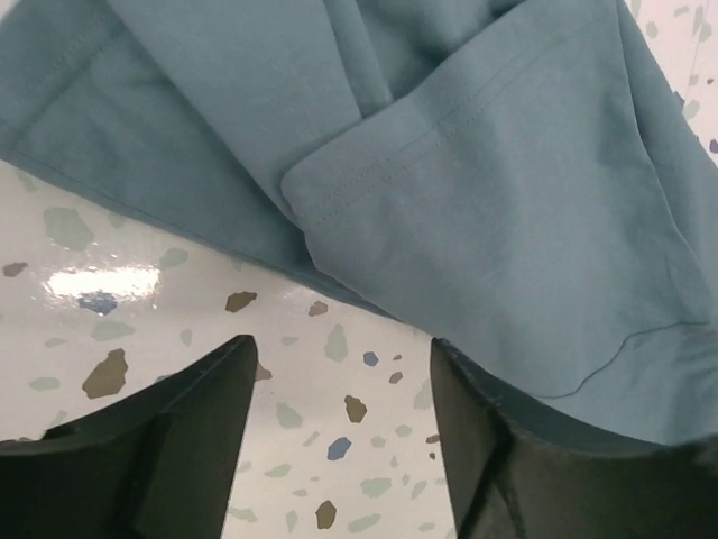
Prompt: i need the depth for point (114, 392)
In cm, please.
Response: 19.8 cm

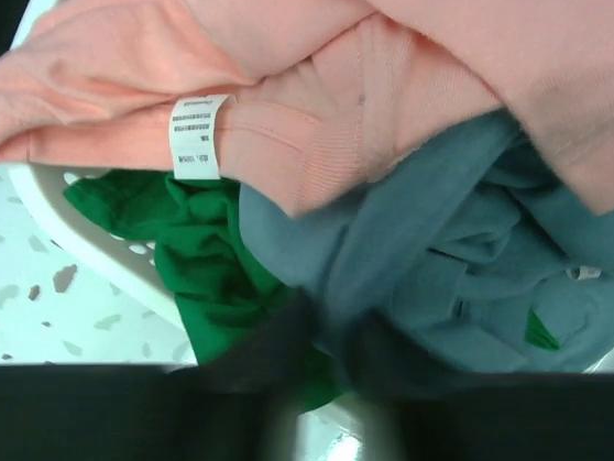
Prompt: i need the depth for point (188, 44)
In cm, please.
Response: 13.9 cm

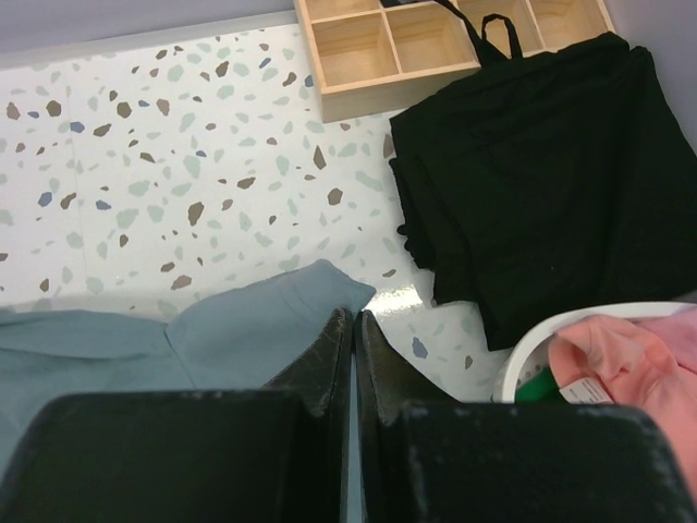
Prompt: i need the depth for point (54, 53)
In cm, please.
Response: 45.6 cm

